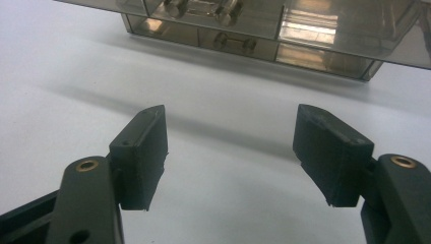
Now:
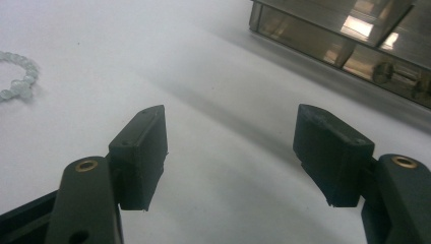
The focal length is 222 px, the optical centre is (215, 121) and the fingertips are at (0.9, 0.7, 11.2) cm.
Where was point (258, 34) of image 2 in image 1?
[137, 35]
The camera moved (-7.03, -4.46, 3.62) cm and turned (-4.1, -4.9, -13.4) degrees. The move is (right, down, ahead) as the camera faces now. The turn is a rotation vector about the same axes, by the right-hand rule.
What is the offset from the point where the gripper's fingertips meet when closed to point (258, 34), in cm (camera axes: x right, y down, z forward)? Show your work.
Match in image 1: (137, 35)
Lens distortion: small
With the camera's turn undone = (137, 35) rotated by (4.1, 4.9, 13.4) degrees = (179, 5)
Disparity in x = 179 - 258 = -79 px
Pixels from centre = 179 - 215 = -36 px
Depth = (focal length * move right - pixels from centre * move ahead) / disparity = (222 * (-7.03) - (-36) * 3.62) / (-79) = (-1560.66 - (-130.32)) / (-79) = -1430.34 / (-79) = 18.1 cm
Right of the camera = (x - centre x) * depth / focal length = (258 - 215) * 18.1 / 222 = 3.5 cm
Down from the camera = (y - centre y) * depth / focal length = (34 - 121) * 18.1 / 222 = -7.1 cm
Offset = (right, down, depth) - fingertips = (3.5, -7.1, 18.1) - (0.9, 0.7, 11.2) = (2.6, -7.8, 6.9) cm
Between the fingers? no
